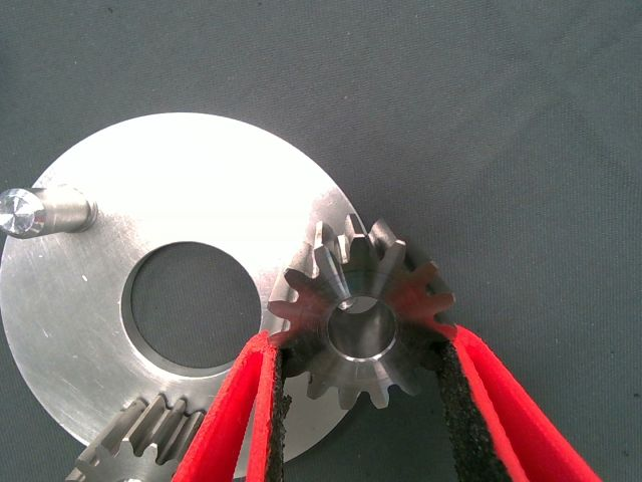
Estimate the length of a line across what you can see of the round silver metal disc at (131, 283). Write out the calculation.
Real span: about 12.6 cm
Opposite edges: (32, 390), (271, 134)
Span in the image = sqrt((271 - 32)^2 + (390 - 134)^2) = 350 px
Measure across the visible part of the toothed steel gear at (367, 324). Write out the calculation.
Real span: about 3.7 cm
Opposite edges: (288, 269), (424, 363)
Span in the image = sqrt((424 - 288)^2 + (363 - 269)^2) = 165 px
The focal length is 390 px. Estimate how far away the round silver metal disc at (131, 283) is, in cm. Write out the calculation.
Depth = focal length * real span / span in the image = 390 * 12.6 / 350 = 14.0 cm
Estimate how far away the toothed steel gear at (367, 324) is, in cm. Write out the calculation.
Depth = focal length * real span / span in the image = 390 * 3.7 / 165 = 8.7 cm
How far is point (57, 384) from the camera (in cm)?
13.9
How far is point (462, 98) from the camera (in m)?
0.132
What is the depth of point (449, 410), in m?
0.079
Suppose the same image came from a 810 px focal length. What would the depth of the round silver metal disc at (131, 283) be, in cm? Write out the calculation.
Depth = focal length * real span / span in the image = 810 * 12.6 / 350 = 29.2 cm
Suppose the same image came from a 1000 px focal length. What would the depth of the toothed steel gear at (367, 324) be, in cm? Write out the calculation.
Depth = focal length * real span / span in the image = 1000 * 3.7 / 165 = 22.4 cm
